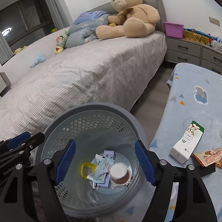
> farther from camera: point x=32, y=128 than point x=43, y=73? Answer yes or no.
no
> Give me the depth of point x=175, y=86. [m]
0.282
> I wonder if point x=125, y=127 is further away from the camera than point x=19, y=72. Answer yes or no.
no
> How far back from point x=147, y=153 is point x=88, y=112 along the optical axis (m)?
0.190
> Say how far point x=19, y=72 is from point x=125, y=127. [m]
1.712
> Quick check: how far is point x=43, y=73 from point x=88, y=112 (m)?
0.514
